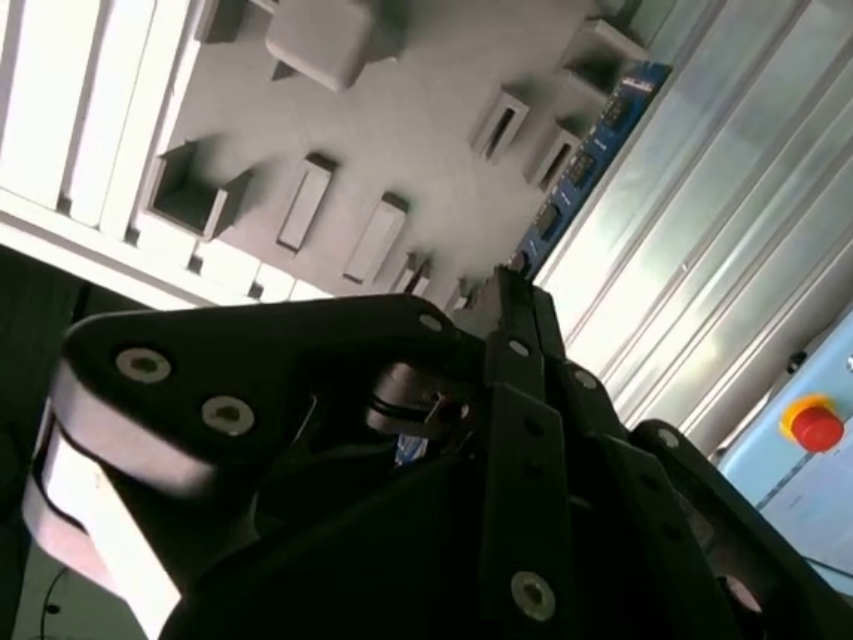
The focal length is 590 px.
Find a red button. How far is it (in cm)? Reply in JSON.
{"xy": [819, 427], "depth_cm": 37.3}
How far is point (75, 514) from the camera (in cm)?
8.0
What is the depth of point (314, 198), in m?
0.337
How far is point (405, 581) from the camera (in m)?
0.069
